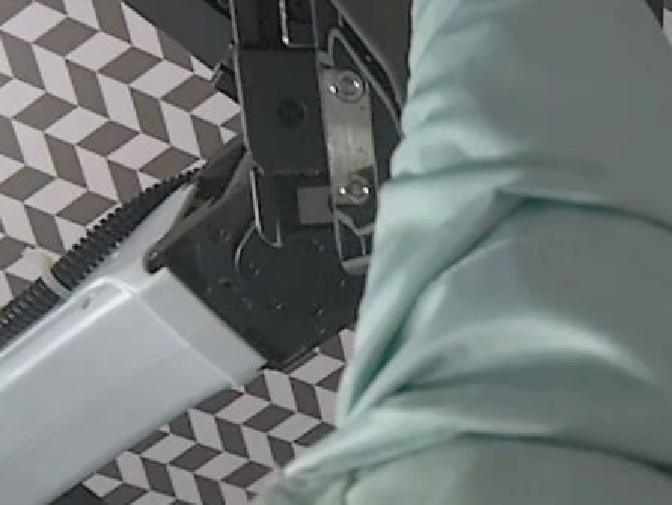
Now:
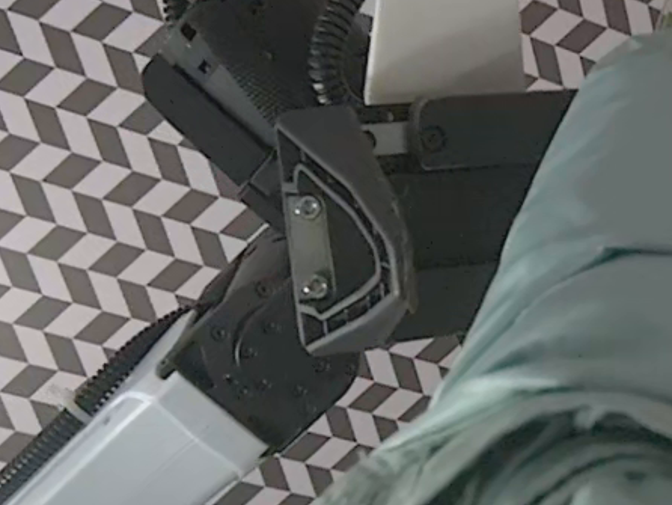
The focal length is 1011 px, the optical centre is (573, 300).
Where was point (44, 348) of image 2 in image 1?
[43, 151]
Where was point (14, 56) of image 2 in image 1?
out of view
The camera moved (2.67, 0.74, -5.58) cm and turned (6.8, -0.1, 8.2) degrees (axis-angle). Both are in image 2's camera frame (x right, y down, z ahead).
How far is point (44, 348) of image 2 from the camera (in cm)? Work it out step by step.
Same point in image 1: (43, 151)
Lens distortion: small, but non-square pixels can throw off triangulation
Estimated depth ≈ 72.7 cm
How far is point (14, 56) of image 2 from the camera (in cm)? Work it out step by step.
Same point in image 1: out of view, so can't triangulate
Estimated depth ≈ 66.6 cm
